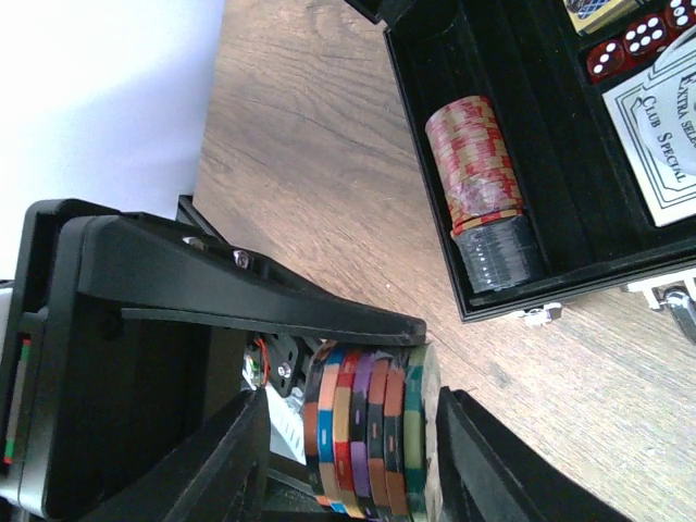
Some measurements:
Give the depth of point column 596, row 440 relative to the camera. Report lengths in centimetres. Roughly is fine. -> 22cm
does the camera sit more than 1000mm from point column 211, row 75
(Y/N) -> N
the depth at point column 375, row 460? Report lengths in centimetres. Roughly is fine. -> 8cm
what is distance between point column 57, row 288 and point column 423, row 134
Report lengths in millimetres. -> 224mm
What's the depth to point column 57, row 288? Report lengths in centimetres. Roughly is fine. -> 10cm
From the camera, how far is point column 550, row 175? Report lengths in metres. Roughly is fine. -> 0.23m
